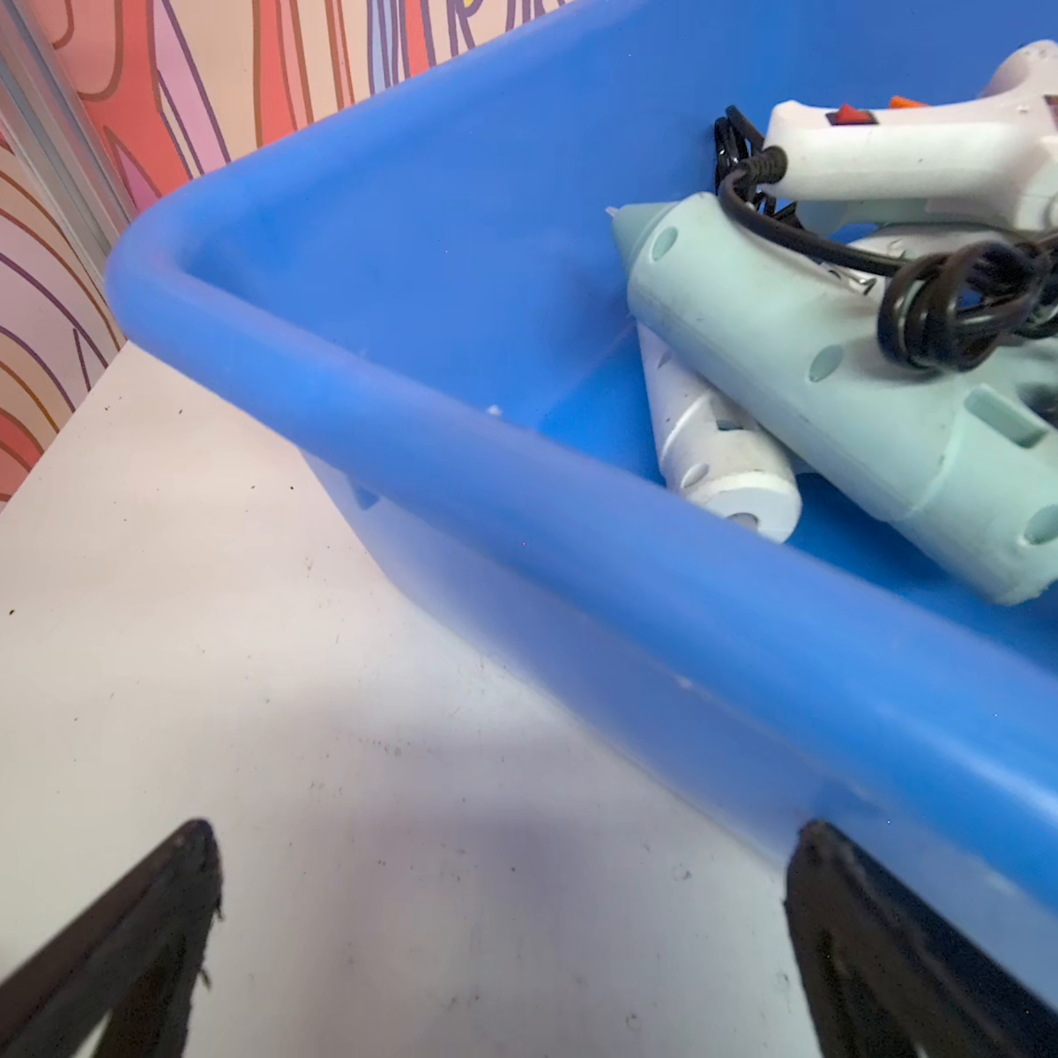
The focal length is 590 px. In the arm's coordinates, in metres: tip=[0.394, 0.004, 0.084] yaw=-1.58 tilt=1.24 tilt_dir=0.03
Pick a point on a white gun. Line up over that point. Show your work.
White gun: pixel (935, 155)
Where the gripper would land: (531, 950)
Offset right in the picture ~ 0.142 m
Offset up in the picture ~ 0.182 m
Picture right, in the arm's axes = (cos(yaw), sin(yaw)) = (cos(-1.58), sin(-1.58)) = (-0.009, -1.000)
Picture up, in the arm's axes = (-sin(yaw), cos(yaw)) = (1.000, -0.009)
Move = offset right * picture right + offset up * picture up = 0.142 * (-0.009, -1.000) + 0.182 * (1.000, -0.009) = (0.181, -0.144) m
Target = tip + move = (0.394, 0.004) + (0.181, -0.144) = (0.575, -0.140) m
Length of the move = sqrt(0.181**2 + (-0.144)**2) = 0.231 m
Already lined up (within 0.02 m)? 0.231 >= 0.02, so no
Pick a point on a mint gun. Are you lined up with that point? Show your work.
Mint gun: pixel (842, 386)
Where the gripper would land: (531, 950)
Offset right in the picture ~ 0.089 m
Offset up in the picture ~ 0.101 m
Picture right, in the arm's axes = (cos(yaw), sin(yaw)) = (cos(-1.58), sin(-1.58)) = (-0.009, -1.000)
Picture up, in the arm's axes = (-sin(yaw), cos(yaw)) = (1.000, -0.009)
Move = offset right * picture right + offset up * picture up = 0.089 * (-0.009, -1.000) + 0.101 * (1.000, -0.009) = (0.100, -0.090) m
Target = tip + move = (0.394, 0.004) + (0.100, -0.090) = (0.494, -0.086) m
Length of the move = sqrt(0.100**2 + (-0.090)**2) = 0.135 m
Lined up (within 0.02 m)? 0.135 >= 0.02, so no
